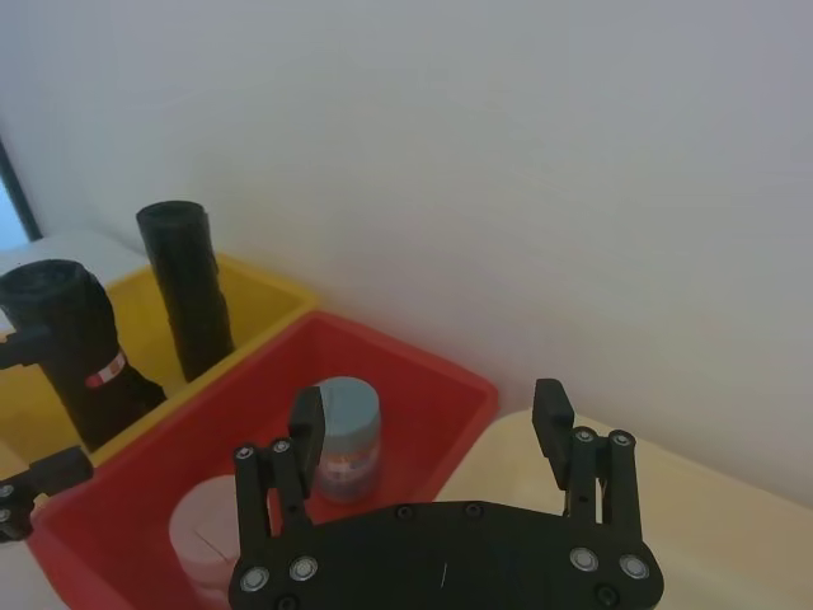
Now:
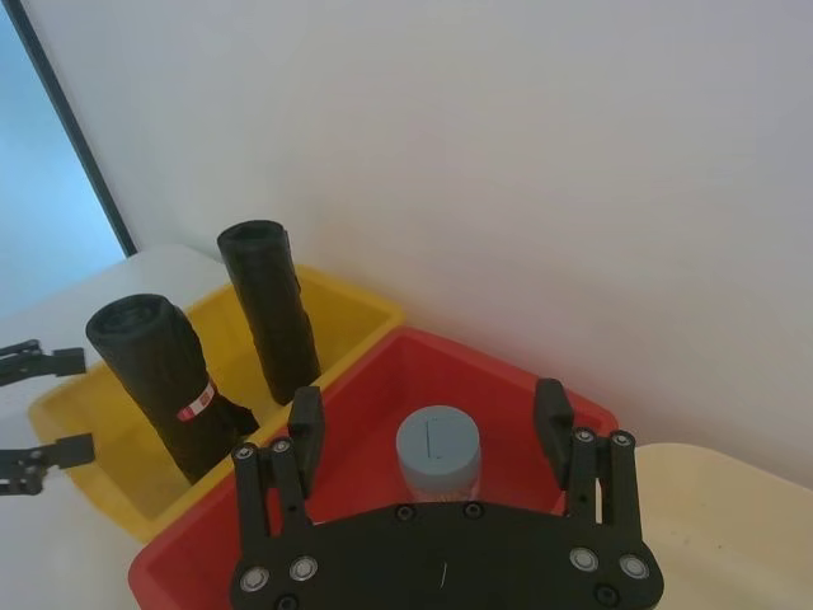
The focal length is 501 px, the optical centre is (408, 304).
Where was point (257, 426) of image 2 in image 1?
[164, 398]
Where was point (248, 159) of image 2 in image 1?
[170, 145]
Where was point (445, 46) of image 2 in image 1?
[362, 52]
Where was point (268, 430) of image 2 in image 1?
[175, 402]
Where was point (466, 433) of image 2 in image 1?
[367, 400]
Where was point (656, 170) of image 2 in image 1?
[534, 174]
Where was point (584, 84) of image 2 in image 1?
[478, 96]
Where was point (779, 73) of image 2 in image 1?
[621, 100]
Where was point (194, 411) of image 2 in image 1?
[103, 378]
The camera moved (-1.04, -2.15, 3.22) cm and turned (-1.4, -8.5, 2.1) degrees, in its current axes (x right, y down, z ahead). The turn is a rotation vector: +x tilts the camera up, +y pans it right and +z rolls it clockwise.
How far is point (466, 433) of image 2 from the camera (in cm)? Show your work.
Same point in image 1: (367, 400)
Lens distortion: small
With the camera's turn undone = (367, 400) rotated by (1.4, 8.5, -2.1) degrees = (445, 387)
Parallax in y = 387 - 433 = -46 px
Pixels from centre = 387 - 304 = 83 px
Depth = (focal length * move down - pixels from centre * move ahead) / parallax = (501 * (-2.15) - 83 * 3.22) / (-46) = (-1077.15 - 267.26) / (-46) = -1344.41 / (-46) = 29.2 cm
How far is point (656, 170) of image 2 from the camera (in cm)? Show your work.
Same point in image 1: (534, 174)
Lens distortion: small
With the camera's turn undone = (534, 174) rotated by (1.4, 8.5, -2.1) degrees = (612, 148)
Parallax in x = 612 - 656 = -44 px
Pixels from centre = 612 - 408 = 204 px
Depth = (focal length * move right - pixels from centre * move ahead) / parallax = (501 * (-1.04) - 204 * 3.22) / (-44) = (-521.04 - 656.88) / (-44) = -1177.92 / (-44) = 26.8 cm
